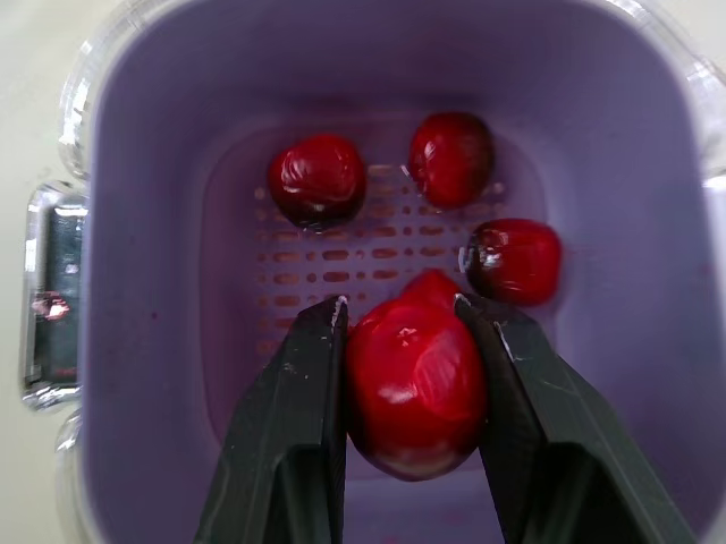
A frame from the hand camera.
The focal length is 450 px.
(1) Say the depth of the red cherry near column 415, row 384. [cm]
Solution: 6.9 cm.
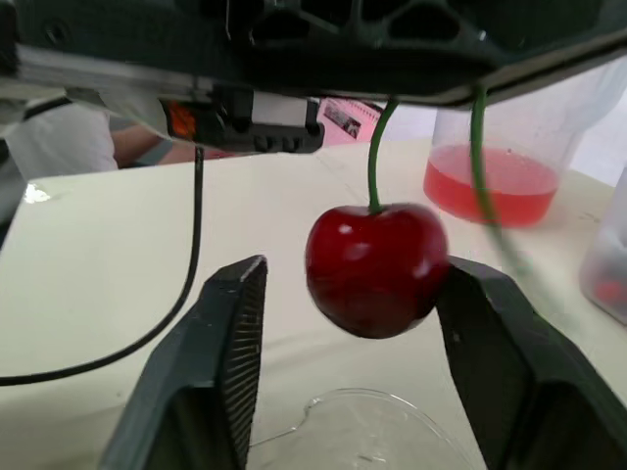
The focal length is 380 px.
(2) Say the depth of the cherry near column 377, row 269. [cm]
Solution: 7.8 cm.
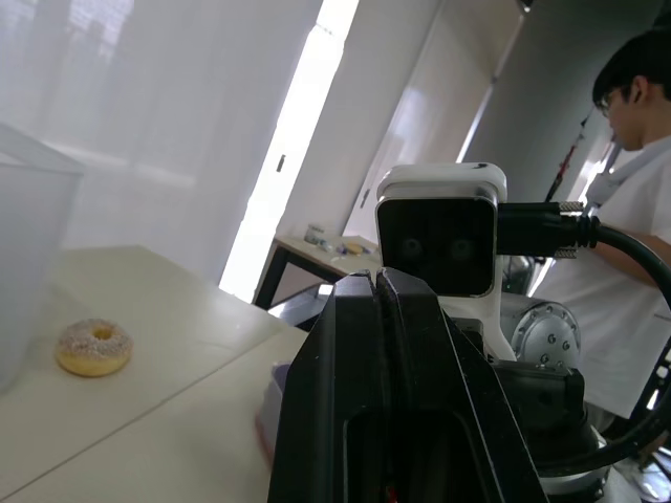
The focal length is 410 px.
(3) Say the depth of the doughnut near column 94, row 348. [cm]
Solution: 43.9 cm.
